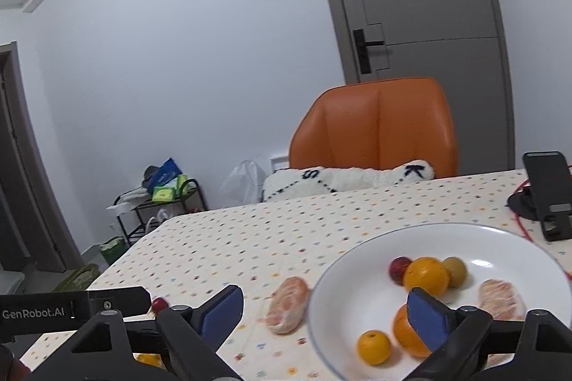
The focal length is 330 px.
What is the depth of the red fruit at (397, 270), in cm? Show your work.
Physical size ≈ 2.4 cm
Edges: (393, 281), (403, 256)
Size in pixels = √((403 - 393)² + (281 - 256)²) = 27 px
Depth = focal length · physical size / size in pixels = 330 · 2.4 / 27 = 29.3 cm
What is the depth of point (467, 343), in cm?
7.2
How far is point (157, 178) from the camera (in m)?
1.807
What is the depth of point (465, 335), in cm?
7.6
